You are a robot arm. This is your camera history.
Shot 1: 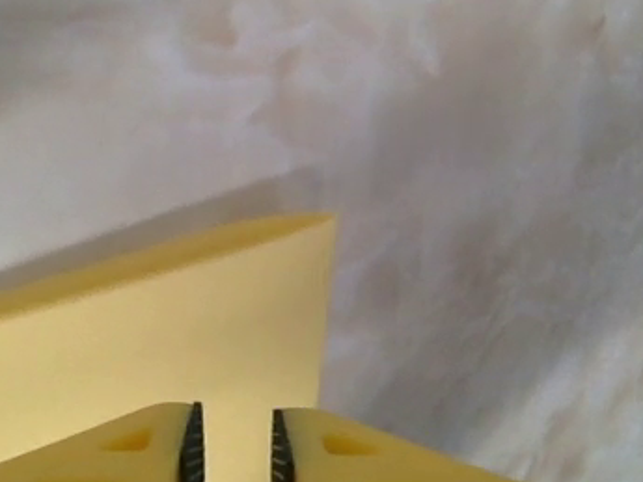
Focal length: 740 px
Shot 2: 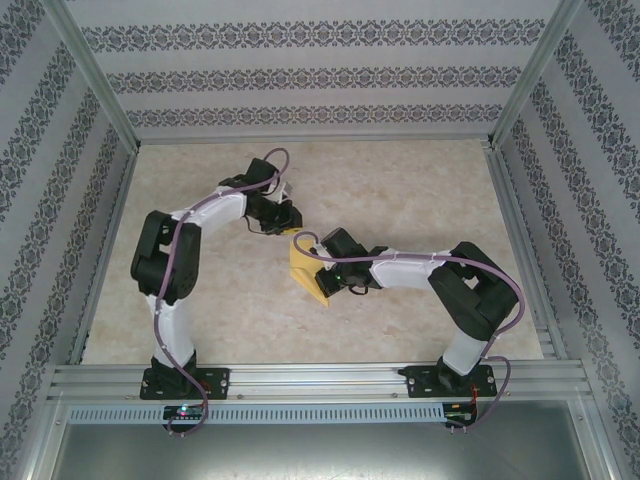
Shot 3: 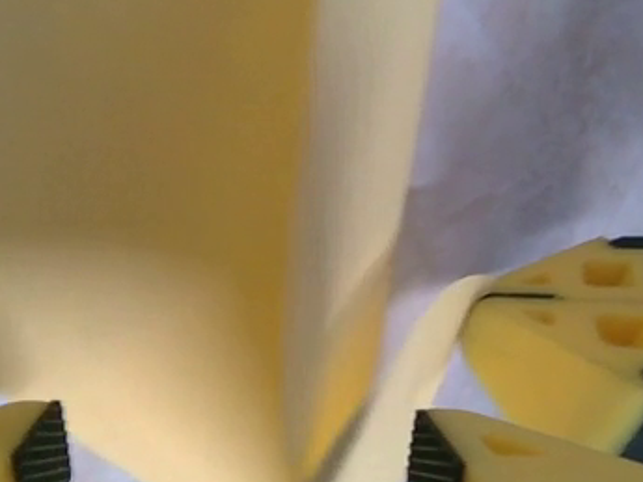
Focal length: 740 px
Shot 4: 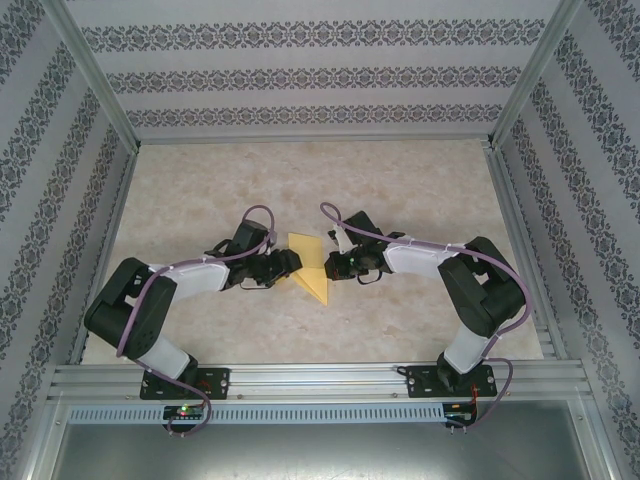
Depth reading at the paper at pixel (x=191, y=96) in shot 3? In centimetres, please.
Seen from the camera, the paper at pixel (x=191, y=96) in shot 3 lies at a depth of 11.2cm.
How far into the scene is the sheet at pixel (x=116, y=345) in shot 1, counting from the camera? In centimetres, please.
The photo places the sheet at pixel (x=116, y=345) in shot 1 at a depth of 14.6cm.
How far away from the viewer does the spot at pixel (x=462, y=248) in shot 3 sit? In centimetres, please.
The distance between the lens and the spot at pixel (x=462, y=248) in shot 3 is 19.9cm.
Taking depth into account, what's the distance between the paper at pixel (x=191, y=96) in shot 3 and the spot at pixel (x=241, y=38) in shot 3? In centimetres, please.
A string stretched from the paper at pixel (x=191, y=96) in shot 3 to the spot at pixel (x=241, y=38) in shot 3 would measure 1.3cm.
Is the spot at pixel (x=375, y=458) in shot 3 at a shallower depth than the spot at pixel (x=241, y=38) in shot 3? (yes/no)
No.
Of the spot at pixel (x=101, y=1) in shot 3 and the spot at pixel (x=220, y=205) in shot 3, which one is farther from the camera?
Out of the spot at pixel (x=220, y=205) in shot 3 and the spot at pixel (x=101, y=1) in shot 3, the one further from the camera is the spot at pixel (x=220, y=205) in shot 3.
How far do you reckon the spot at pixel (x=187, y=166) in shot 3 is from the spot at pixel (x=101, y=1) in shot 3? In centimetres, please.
A straight line from the spot at pixel (x=187, y=166) in shot 3 to the spot at pixel (x=101, y=1) in shot 3 would be 3.1cm long.
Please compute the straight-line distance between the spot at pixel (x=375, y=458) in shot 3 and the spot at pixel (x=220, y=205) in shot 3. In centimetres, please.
The actual distance between the spot at pixel (x=375, y=458) in shot 3 and the spot at pixel (x=220, y=205) in shot 3 is close to 9.8cm.
